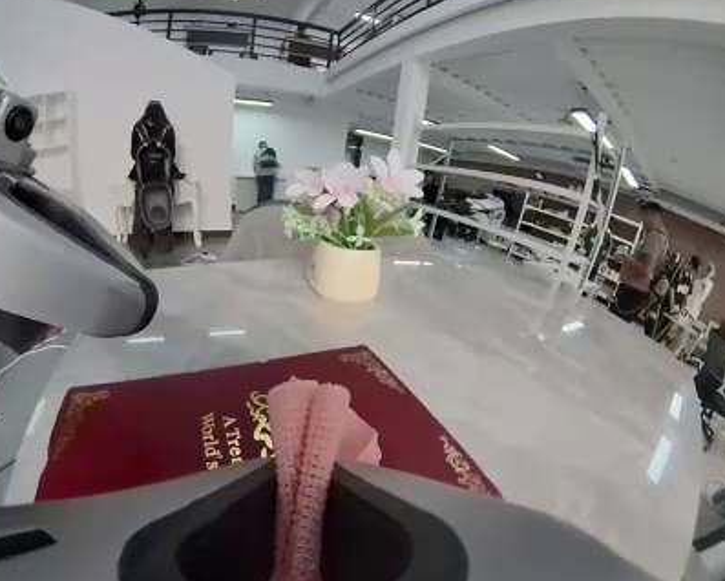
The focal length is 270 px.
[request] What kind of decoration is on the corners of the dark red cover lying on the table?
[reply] Gold ornate scrollwork
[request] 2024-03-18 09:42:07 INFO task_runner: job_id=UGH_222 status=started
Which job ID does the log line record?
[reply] The log line records the job ID UGH_222.
[request] The point at 541,474 and the point at 229,143: which one is nearer to the camera? Tell me briefly.
[reply] Going with the point at 541,474.
[request] Depth difference? the point at 300,154 vs. the point at 190,209. Tell me briefly.
[reply] Something like 2.02 metres.
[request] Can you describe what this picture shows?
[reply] A gripper holds something over a dark red book on a pale, glossy table with a pot of pink flowers, in a large white workshop-like room with people in the background.
[request] Depth of the point at 72,384 minus depth of the spot at 307,457? Answer in a sentence.
[reply] That's about 0.07 metres.
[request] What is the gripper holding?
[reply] A folded pink cloth
